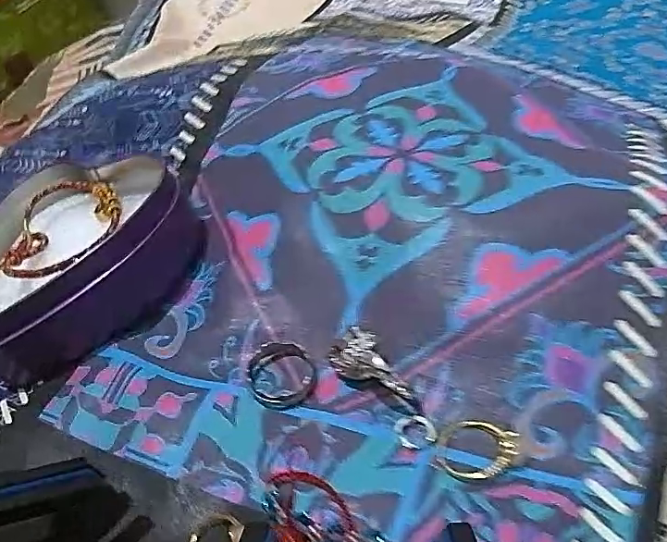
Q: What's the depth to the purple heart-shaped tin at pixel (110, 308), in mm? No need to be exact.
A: ~193 millimetres
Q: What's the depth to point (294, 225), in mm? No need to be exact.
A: ~204 millimetres
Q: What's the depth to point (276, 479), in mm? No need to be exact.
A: ~154 millimetres
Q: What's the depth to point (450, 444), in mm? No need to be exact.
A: ~154 millimetres
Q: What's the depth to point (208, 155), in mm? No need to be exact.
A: ~250 millimetres
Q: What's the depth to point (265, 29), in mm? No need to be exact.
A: ~508 millimetres
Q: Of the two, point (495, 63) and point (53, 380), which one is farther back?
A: point (495, 63)
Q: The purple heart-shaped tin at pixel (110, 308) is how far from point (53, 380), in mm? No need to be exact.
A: ~36 millimetres
